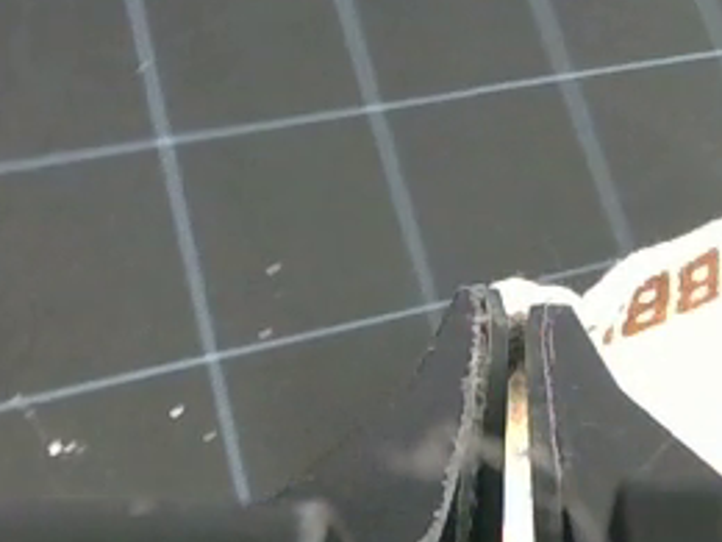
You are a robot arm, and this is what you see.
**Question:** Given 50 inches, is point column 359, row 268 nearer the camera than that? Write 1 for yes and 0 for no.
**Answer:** 1

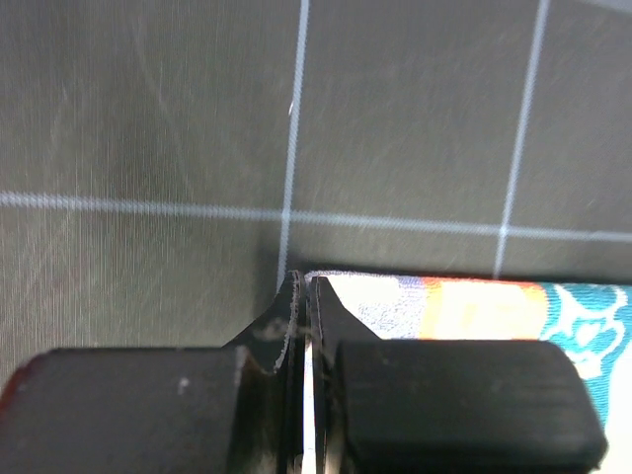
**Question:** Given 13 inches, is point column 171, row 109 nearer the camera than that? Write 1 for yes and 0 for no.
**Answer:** 1

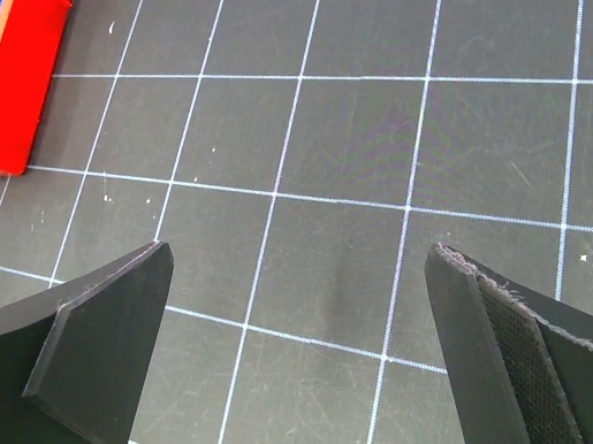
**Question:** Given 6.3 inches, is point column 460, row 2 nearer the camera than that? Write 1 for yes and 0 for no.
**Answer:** 0

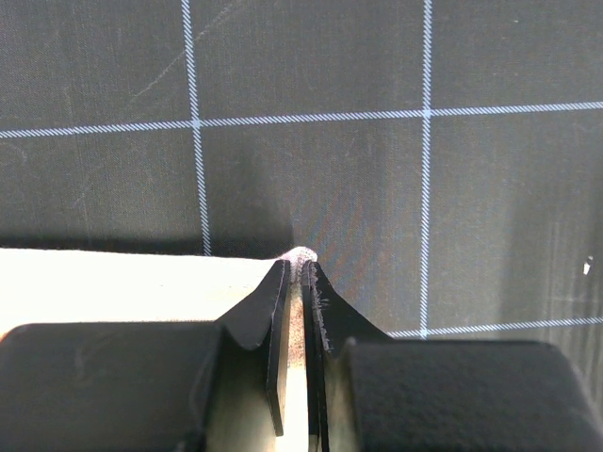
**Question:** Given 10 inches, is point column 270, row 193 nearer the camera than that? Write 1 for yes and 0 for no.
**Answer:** 1

